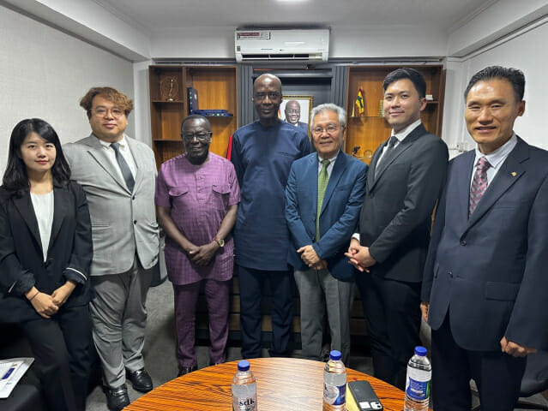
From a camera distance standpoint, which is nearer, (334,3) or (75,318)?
(75,318)

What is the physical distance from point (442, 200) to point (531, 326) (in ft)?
1.83

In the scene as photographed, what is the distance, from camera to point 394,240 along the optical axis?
1603mm

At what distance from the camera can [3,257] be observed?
1531 mm

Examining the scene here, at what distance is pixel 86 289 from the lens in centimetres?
173

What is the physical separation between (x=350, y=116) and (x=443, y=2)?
1.55 m

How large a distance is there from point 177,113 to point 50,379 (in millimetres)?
3815

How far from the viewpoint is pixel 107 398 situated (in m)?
1.95

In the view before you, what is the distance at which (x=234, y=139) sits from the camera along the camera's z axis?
87.7 inches

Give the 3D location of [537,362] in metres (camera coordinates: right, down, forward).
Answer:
(1.18, 0.71, 1.54)

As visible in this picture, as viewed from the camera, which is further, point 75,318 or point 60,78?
point 60,78

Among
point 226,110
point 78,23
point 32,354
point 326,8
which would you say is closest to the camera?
point 32,354

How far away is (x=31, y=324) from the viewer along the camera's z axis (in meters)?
1.61

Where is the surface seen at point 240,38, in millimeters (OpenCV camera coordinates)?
(-408, -2037, 4191)

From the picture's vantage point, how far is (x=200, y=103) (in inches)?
186

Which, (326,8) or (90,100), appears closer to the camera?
(90,100)

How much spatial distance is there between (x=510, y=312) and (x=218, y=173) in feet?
5.03

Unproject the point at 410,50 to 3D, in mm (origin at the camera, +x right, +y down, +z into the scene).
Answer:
(1698, -1927, 4273)

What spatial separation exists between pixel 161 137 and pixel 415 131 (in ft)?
12.9

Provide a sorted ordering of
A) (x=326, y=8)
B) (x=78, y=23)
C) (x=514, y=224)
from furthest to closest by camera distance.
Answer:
(x=326, y=8)
(x=78, y=23)
(x=514, y=224)

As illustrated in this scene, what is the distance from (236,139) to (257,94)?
32cm

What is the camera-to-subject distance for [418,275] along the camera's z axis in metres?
1.62

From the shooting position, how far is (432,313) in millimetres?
1424
